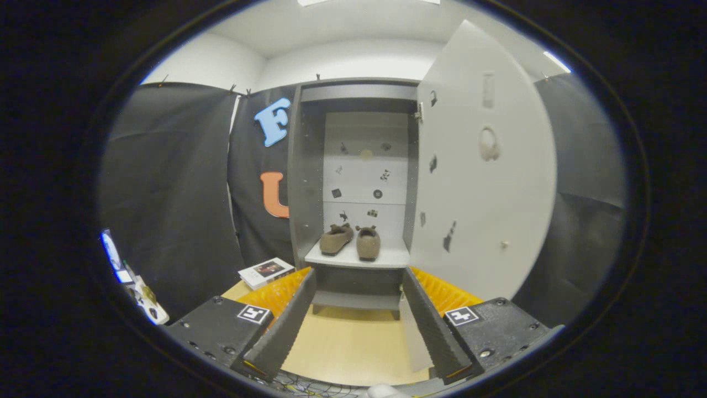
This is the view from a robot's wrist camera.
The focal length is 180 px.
Seen from the camera, the grey shoe cabinet at (302, 182) lies at a depth of 551 millimetres.
The segment joining the grey shoe cabinet at (302, 182) and pixel (263, 108) has a length of 913 millimetres.
The 3D distance between pixel (331, 181) and pixel (219, 237) comes to 885 millimetres.
The distance from the camera to pixel (331, 181) is 735 millimetres.
The depth of pixel (304, 118) is 504 millimetres.
